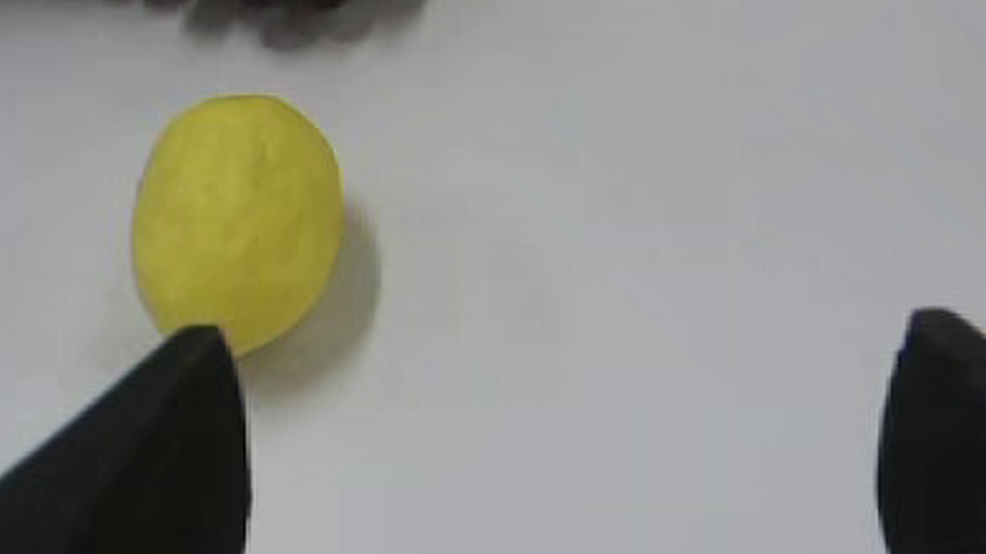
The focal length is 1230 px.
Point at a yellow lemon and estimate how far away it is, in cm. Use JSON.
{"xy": [239, 216], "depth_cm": 33.2}
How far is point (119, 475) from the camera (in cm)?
8.8
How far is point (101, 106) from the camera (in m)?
0.423
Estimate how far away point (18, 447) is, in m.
0.347
